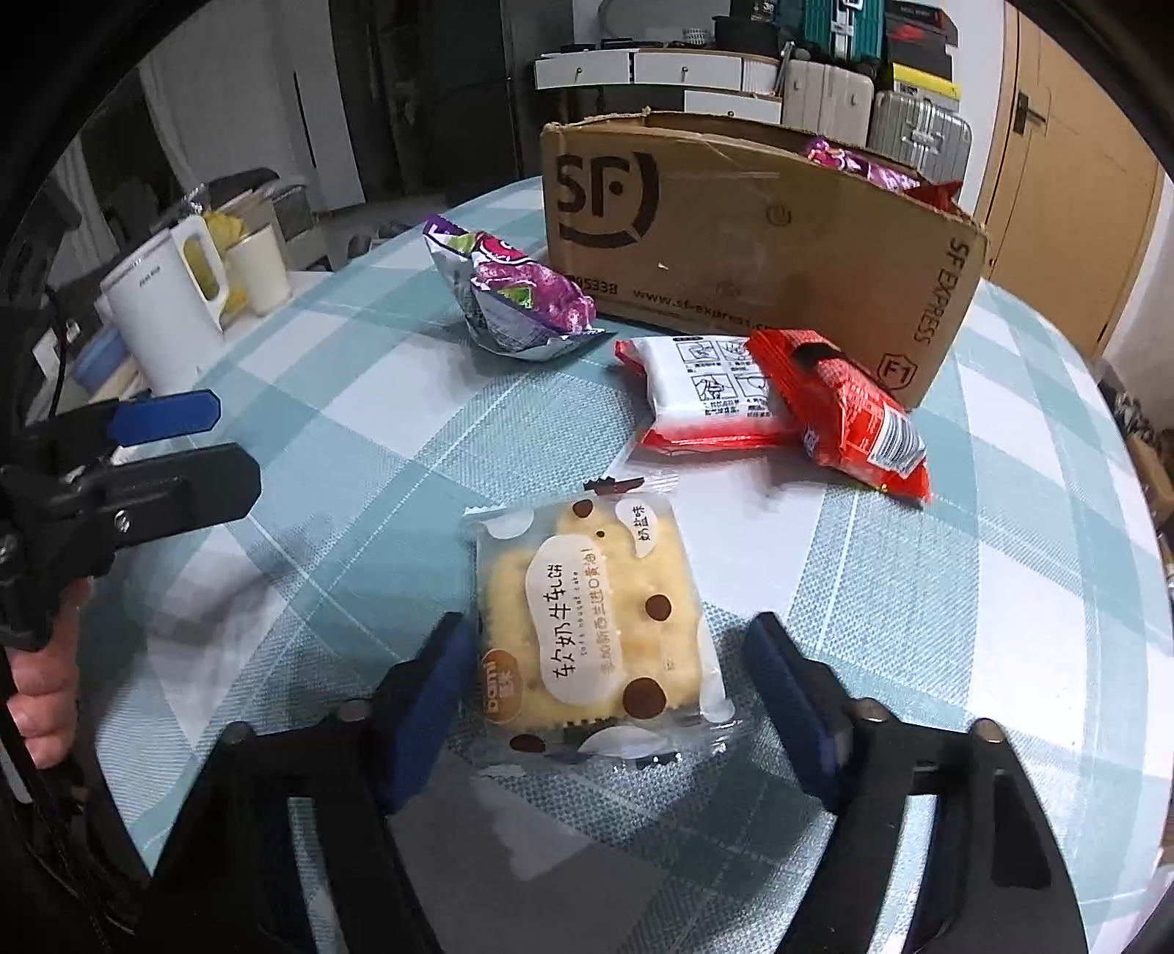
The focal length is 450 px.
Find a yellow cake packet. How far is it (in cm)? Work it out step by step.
Pixel: (595, 632)
Edges: (481, 659), (700, 602)
Size in the image = √((700 - 481)² + (659 - 602)²) = 226 px
Real size ≈ 6.3 cm
Distance from the camera = focal length · real size / size in the image = 450 · 6.3 / 226 = 12.5 cm
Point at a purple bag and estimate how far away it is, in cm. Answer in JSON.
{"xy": [514, 294], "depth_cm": 18.1}
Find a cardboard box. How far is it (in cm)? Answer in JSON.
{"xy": [749, 235], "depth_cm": 17.0}
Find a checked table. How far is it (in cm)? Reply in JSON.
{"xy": [954, 588], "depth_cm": 14.1}
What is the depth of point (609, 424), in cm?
19.5
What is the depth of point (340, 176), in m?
2.24
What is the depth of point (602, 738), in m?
0.10
